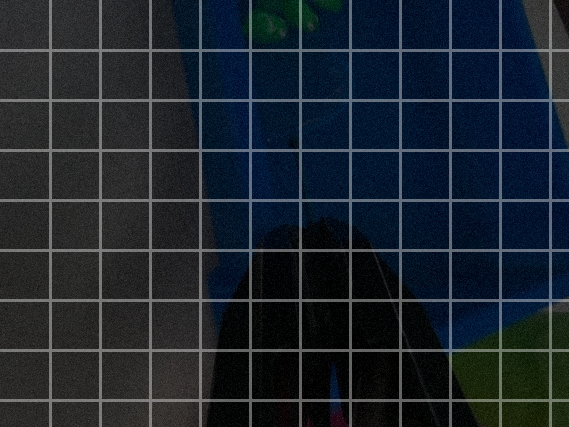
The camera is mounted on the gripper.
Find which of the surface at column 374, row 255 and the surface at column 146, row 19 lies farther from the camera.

The surface at column 146, row 19

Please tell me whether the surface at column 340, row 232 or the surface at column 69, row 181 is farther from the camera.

The surface at column 69, row 181

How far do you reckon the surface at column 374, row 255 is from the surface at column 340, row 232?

Approximately 1 cm

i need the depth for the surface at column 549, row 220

Approximately 18 cm

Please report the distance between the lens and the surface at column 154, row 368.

Approximately 16 cm

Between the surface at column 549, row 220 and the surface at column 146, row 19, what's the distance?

Approximately 25 cm

